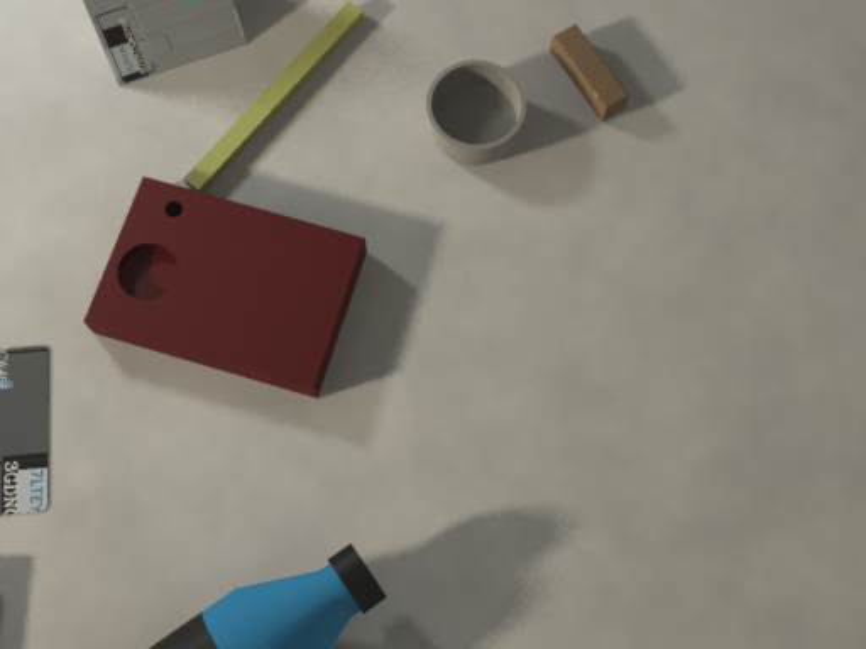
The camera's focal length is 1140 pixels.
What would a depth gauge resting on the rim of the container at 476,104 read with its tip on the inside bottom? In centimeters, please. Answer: 1.8cm
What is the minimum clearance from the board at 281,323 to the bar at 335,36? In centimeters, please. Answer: 0.5cm
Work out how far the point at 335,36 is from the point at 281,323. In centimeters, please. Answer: 17.4cm
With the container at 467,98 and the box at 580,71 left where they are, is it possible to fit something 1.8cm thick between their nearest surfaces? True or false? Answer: true
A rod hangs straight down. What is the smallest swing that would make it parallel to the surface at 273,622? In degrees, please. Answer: 66°
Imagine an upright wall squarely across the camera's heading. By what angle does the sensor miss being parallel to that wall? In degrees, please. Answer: 72°
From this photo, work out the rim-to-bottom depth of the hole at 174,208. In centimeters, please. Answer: 1.7cm
